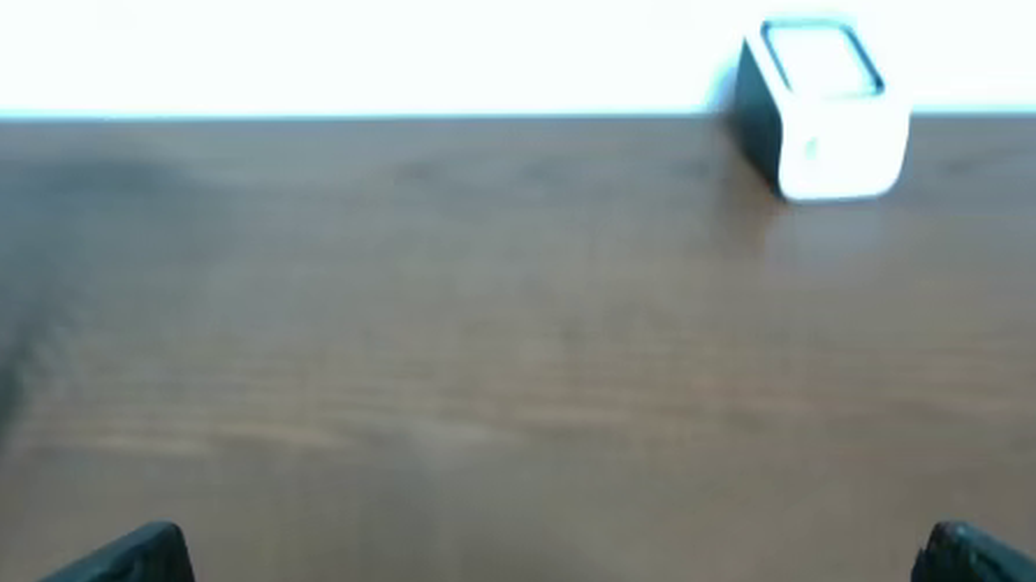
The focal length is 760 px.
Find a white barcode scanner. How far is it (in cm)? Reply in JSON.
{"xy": [816, 110], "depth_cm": 47.3}
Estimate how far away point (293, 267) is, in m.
0.430
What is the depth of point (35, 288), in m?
0.407
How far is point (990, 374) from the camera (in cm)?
37.2
